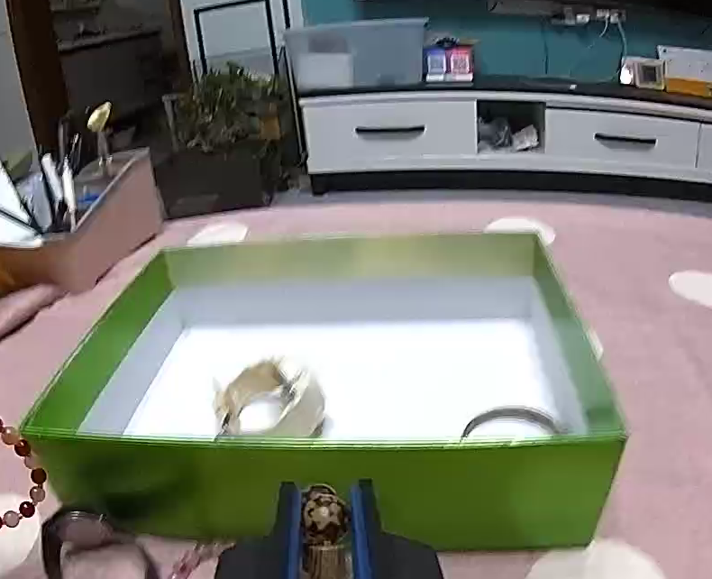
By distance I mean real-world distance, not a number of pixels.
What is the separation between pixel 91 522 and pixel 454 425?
0.208 metres

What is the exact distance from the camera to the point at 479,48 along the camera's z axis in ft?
6.522

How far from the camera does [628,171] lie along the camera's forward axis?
1810 millimetres

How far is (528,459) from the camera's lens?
0.201m

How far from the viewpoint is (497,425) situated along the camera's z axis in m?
0.308

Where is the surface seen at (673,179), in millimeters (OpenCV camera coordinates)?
(1186, -440, 1812)

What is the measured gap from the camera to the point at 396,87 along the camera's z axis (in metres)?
1.812

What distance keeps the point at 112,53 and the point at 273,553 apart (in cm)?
377.7

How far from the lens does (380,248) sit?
15.22 inches

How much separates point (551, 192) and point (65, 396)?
1.904 m

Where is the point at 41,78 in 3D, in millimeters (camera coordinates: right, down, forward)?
(-1537, -1107, 2310)

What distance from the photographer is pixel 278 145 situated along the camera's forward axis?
6.732ft

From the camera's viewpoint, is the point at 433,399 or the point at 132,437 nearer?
the point at 132,437

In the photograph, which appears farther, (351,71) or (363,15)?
(363,15)

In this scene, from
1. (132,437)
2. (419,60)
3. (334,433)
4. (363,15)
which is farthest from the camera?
(363,15)

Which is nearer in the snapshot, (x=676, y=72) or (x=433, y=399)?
(x=433, y=399)

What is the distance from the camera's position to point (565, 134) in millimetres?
1793

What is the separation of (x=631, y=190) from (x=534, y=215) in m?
1.552

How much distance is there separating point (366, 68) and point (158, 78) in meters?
2.540

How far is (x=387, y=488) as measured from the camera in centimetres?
21.5

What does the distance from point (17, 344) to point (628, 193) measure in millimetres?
1997

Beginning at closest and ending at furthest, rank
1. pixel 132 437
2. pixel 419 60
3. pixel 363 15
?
pixel 132 437, pixel 419 60, pixel 363 15

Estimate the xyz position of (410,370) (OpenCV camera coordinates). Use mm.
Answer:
(36, 53, 365)
